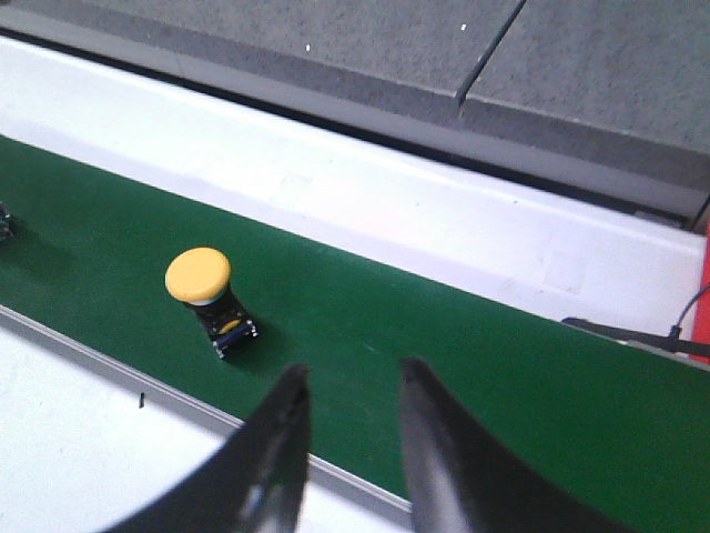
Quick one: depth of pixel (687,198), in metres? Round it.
0.48 metres.
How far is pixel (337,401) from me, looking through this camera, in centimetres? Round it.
Pixel (337,401) sits about 35 centimetres away.
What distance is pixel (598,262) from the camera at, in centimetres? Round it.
Roughly 48 centimetres.
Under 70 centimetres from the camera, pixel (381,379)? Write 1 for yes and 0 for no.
1
